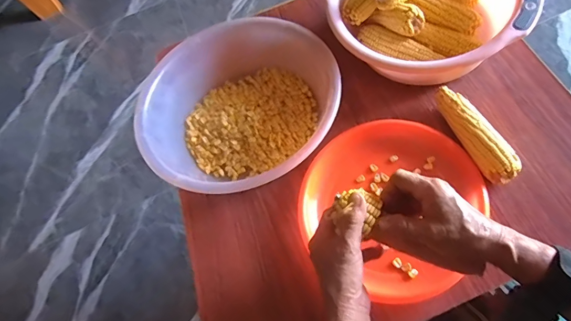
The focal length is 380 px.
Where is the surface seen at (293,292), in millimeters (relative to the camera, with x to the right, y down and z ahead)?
(15, 165, 506)

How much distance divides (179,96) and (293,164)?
0.236 metres

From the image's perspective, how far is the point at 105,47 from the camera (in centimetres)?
145.3

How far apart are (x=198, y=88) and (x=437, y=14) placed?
40.1 centimetres

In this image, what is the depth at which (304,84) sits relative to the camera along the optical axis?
618 mm

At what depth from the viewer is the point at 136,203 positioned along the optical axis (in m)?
1.150

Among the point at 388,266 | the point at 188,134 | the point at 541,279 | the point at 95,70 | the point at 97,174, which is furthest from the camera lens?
the point at 95,70

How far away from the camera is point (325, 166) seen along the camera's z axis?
0.535 m

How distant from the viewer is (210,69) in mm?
644

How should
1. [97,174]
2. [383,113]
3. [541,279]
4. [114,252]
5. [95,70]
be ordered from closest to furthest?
[541,279], [383,113], [114,252], [97,174], [95,70]

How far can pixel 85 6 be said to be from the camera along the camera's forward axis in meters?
1.605

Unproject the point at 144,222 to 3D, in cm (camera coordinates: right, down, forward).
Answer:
(-36.1, 15.8, 111.0)

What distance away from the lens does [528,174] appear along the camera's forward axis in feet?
1.536

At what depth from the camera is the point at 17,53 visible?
152.0 cm

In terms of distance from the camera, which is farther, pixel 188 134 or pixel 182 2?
pixel 182 2

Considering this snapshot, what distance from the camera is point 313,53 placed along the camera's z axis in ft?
1.828

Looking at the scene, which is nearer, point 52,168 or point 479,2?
point 479,2

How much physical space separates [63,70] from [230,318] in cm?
125.6

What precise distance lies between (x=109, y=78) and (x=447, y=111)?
47.90 inches

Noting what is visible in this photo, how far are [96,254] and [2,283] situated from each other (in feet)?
0.739

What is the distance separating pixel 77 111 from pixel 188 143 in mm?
892

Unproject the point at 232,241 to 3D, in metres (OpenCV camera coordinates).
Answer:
(-0.067, 0.108, 0.549)

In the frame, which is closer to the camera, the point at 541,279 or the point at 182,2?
the point at 541,279
